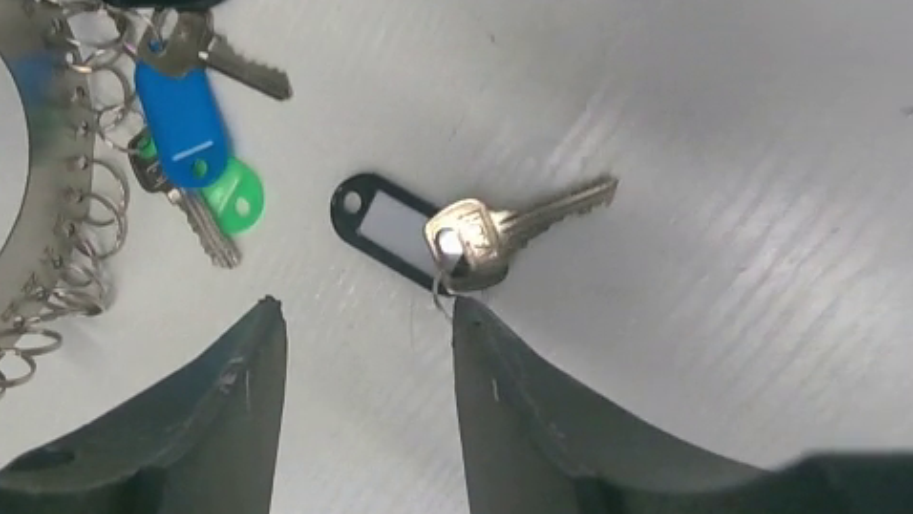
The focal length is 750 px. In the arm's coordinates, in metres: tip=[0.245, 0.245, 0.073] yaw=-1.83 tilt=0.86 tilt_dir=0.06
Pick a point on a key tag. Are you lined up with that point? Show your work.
Key tag: at (233, 197)
Spot straight below the gripper: (450, 274)
Gap right in the picture ≈ -0.068 m
Gap up in the picture ≈ 0.020 m
Picture right, in the arm's axes = (cos(yaw), sin(yaw)) = (cos(-1.83), sin(-1.83)) = (-0.256, -0.967)
Picture up, in the arm's axes = (-sin(yaw), cos(yaw)) = (0.967, -0.256)
Move = gap right × picture right + gap up × picture up = -0.068 × (-0.256, -0.967) + 0.020 × (0.967, -0.256) = (0.037, 0.061) m
New position = tip + move = (0.245, 0.245) + (0.037, 0.061) = (0.282, 0.306) m
Length of the move = √(0.037² + 0.061²) = 0.071 m
Lined up (within 0.02 m)? 0.071 ≥ 0.02, so no
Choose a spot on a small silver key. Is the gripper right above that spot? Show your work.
Small silver key: at (476, 237)
Spot straight below the gripper: (450, 274)
Gap right in the picture ≈ 0.007 m
Gap up in the picture ≈ 0.010 m
Picture right, in the arm's axes = (cos(yaw), sin(yaw)) = (cos(-1.83), sin(-1.83)) = (-0.256, -0.967)
Picture up, in the arm's axes = (-sin(yaw), cos(yaw)) = (0.967, -0.256)
Move = gap right × picture right + gap up × picture up = 0.007 × (-0.256, -0.967) + 0.010 × (0.967, -0.256) = (0.008, -0.009) m
New position = tip + move = (0.245, 0.245) + (0.008, -0.009) = (0.253, 0.236) m
Length of the move = √(0.008² + (-0.009)²) = 0.012 m
Lined up (within 0.02 m)? 0.012 < 0.02, so yes
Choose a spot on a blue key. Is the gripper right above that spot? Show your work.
Blue key: at (184, 117)
Spot straight below the gripper: (450, 274)
Gap right in the picture ≈ -0.082 m
Gap up in the picture ≈ 0.045 m
Picture right, in the arm's axes = (cos(yaw), sin(yaw)) = (cos(-1.83), sin(-1.83)) = (-0.256, -0.967)
Picture up, in the arm's axes = (-sin(yaw), cos(yaw)) = (0.967, -0.256)
Move = gap right × picture right + gap up × picture up = -0.082 × (-0.256, -0.967) + 0.045 × (0.967, -0.256) = (0.065, 0.068) m
New position = tip + move = (0.245, 0.245) + (0.065, 0.068) = (0.310, 0.313) m
Length of the move = √(0.065² + 0.068²) = 0.094 m
Lined up (within 0.02 m)? 0.094 ≥ 0.02, so no
